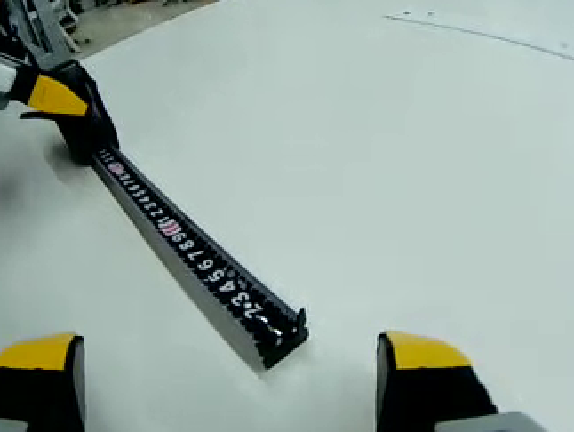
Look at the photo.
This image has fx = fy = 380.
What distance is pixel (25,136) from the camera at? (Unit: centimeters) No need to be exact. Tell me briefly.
Pixel (25,136) is at a depth of 38 centimeters.
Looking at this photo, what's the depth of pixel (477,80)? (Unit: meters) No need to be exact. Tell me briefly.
Looking through the camera, pixel (477,80) is about 0.31 meters away.
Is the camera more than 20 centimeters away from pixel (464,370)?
No
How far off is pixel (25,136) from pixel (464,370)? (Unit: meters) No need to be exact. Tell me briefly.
Measured in 3D, the distance from pixel (464,370) to pixel (25,136) is 0.49 meters.
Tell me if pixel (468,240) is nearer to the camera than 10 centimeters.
No
